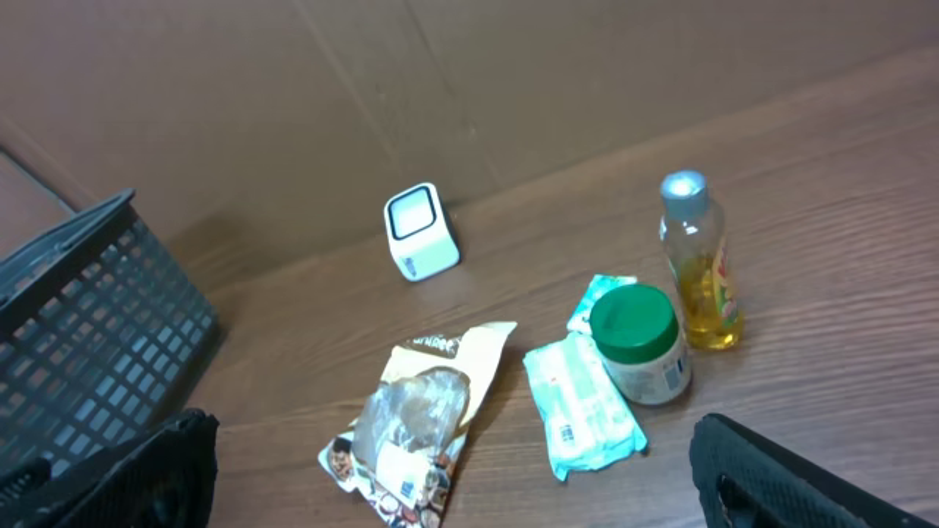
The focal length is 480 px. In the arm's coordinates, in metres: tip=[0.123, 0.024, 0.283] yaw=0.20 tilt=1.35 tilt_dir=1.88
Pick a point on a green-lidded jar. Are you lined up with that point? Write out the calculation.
Green-lidded jar: pixel (634, 323)
Spot straight below the gripper: below the picture
Error right in the picture ≈ 0.041 m
Error up in the picture ≈ 0.206 m
Picture right, in the arm's axes = (cos(yaw), sin(yaw)) = (cos(0.20), sin(0.20)) = (0.980, 0.199)
Picture up, in the arm's axes = (-sin(yaw), cos(yaw)) = (-0.199, 0.980)
Move = error right · picture right + error up · picture up = 0.041 · (0.980, 0.199) + 0.206 · (-0.199, 0.980) = (-0.001, 0.210) m
Target = tip + move = (0.123, 0.024) + (-0.001, 0.210) = (0.122, 0.234) m
Length of the move = √((-0.001)² + 0.210²) = 0.210 m
Lined up (within 0.02 m)? 0.210 ≥ 0.02, so no
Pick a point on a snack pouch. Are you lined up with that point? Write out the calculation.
Snack pouch: pixel (389, 459)
Spot straight below the gripper: below the picture
Error right in the picture ≈ -0.197 m
Error up in the picture ≈ 0.166 m
Picture right, in the arm's axes = (cos(yaw), sin(yaw)) = (cos(0.20), sin(0.20)) = (0.980, 0.199)
Picture up, in the arm's axes = (-sin(yaw), cos(yaw)) = (-0.199, 0.980)
Move = error right · picture right + error up · picture up = -0.197 · (0.980, 0.199) + 0.166 · (-0.199, 0.980) = (-0.226, 0.123) m
Target = tip + move = (0.123, 0.024) + (-0.226, 0.123) = (-0.103, 0.147) m
Length of the move = √((-0.226)² + 0.123²) = 0.257 m
Lined up (within 0.02 m)? 0.257 ≥ 0.02, so no
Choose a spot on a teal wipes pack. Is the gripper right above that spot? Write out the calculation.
Teal wipes pack: pixel (594, 434)
Spot straight below the gripper: below the picture
Error right in the picture ≈ -0.017 m
Error up in the picture ≈ 0.161 m
Picture right, in the arm's axes = (cos(yaw), sin(yaw)) = (cos(0.20), sin(0.20)) = (0.980, 0.199)
Picture up, in the arm's axes = (-sin(yaw), cos(yaw)) = (-0.199, 0.980)
Move = error right · picture right + error up · picture up = -0.017 · (0.980, 0.199) + 0.161 · (-0.199, 0.980) = (-0.049, 0.154) m
Target = tip + move = (0.123, 0.024) + (-0.049, 0.154) = (0.074, 0.178) m
Length of the move = √((-0.049)² + 0.154²) = 0.162 m
Lined up (within 0.02 m)? 0.162 ≥ 0.02, so no
